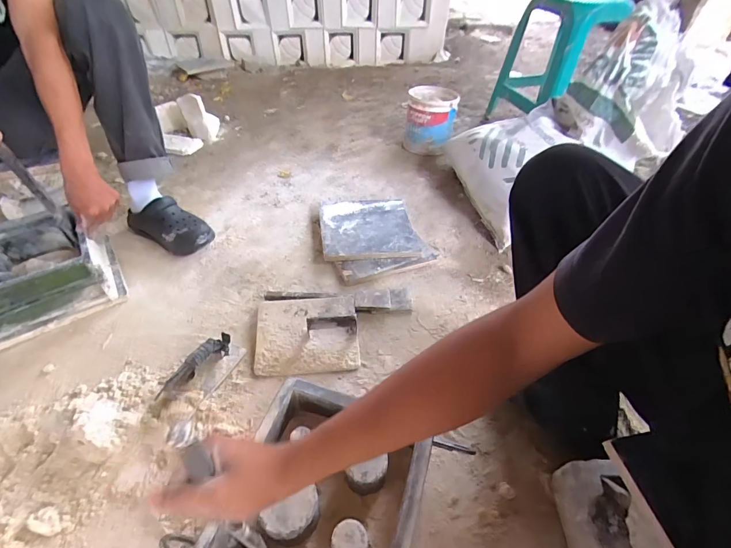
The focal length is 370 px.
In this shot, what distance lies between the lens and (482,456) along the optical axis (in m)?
0.626

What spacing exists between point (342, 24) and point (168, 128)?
1025 millimetres

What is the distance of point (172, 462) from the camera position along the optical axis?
1.944 ft

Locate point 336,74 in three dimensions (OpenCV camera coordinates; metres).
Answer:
(-0.161, -1.104, 2.062)

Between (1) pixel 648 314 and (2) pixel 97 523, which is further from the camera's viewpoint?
(2) pixel 97 523

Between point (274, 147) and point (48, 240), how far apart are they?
78.1 cm

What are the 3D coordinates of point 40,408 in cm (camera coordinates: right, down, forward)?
(-56.3, 23.3, 64.5)

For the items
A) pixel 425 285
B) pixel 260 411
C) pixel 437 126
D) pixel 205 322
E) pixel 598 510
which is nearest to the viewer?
pixel 598 510

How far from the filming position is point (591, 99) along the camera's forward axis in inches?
38.26

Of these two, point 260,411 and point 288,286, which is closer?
point 260,411

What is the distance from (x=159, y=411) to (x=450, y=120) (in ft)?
4.107

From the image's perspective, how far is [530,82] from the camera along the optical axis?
1898 mm

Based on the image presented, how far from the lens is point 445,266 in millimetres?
958

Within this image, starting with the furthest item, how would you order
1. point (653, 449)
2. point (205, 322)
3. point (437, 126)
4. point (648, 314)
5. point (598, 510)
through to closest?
point (437, 126)
point (205, 322)
point (598, 510)
point (653, 449)
point (648, 314)

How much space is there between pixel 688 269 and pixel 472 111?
176.8 cm

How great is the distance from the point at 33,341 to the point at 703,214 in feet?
3.296

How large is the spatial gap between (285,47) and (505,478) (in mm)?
1976

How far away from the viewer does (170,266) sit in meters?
0.889

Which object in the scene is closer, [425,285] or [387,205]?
[425,285]

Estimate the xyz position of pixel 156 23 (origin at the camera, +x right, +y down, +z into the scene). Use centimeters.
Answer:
(-96.7, -116.2, 172.7)

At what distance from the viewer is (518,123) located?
3.612 feet

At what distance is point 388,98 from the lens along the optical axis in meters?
1.773

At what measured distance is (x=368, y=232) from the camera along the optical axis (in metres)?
0.984
